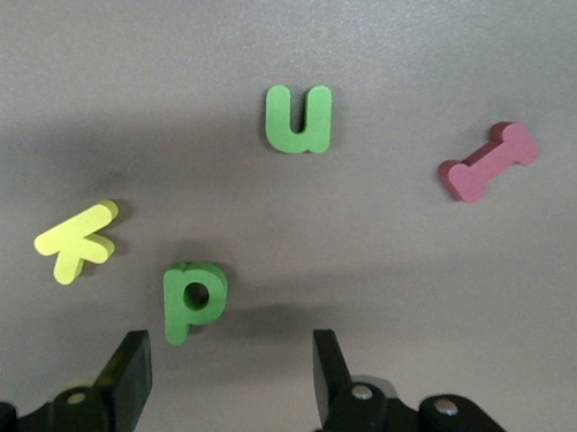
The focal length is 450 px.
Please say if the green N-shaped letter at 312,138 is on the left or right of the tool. right
